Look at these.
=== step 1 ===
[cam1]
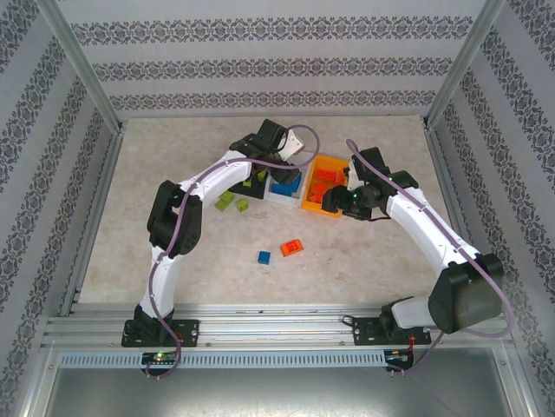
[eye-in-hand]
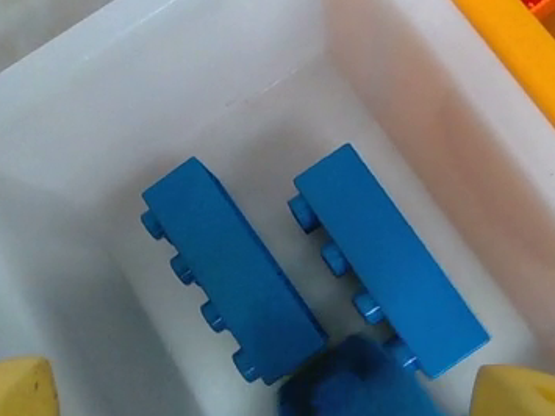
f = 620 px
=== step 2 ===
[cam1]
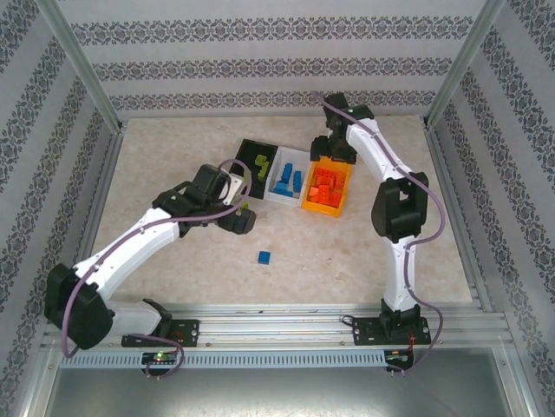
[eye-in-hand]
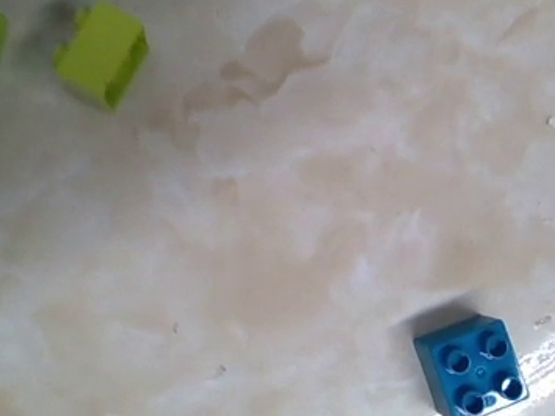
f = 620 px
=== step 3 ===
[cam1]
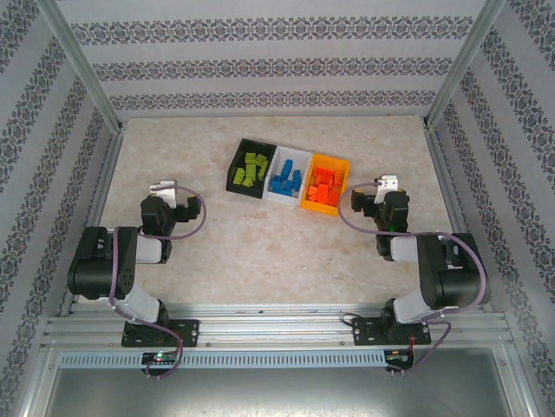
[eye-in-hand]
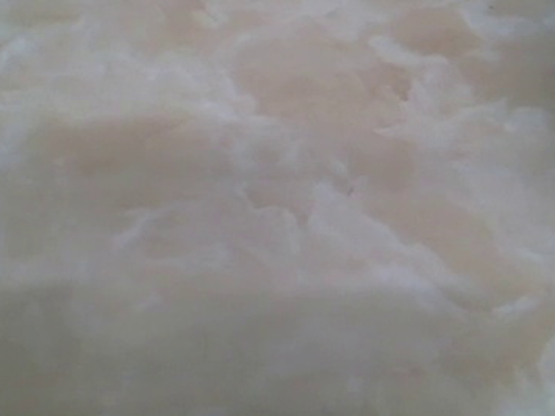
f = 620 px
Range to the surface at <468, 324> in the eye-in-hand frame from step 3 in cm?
It's roughly 18.2 centimetres from the lens.

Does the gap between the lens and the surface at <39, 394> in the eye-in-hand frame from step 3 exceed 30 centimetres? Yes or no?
No.

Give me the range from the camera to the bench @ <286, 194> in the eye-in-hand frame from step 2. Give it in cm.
Around 25.3 centimetres.

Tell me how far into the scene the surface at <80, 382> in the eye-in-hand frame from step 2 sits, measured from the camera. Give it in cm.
Close to 23.9 centimetres.

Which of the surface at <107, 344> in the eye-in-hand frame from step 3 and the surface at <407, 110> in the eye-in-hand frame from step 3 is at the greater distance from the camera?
The farther one is the surface at <407, 110> in the eye-in-hand frame from step 3.

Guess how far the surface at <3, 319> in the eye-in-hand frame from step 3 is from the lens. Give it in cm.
Somewhere near 17.2 centimetres.

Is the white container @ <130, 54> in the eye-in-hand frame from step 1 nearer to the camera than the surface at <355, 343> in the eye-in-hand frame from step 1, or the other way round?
Closer: the white container @ <130, 54> in the eye-in-hand frame from step 1

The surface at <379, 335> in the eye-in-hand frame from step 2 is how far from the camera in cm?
It's about 25.5 centimetres away.

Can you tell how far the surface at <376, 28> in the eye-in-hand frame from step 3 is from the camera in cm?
About 26.9 centimetres.

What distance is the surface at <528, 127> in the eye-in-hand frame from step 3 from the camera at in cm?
I'd estimate 23.6 centimetres.

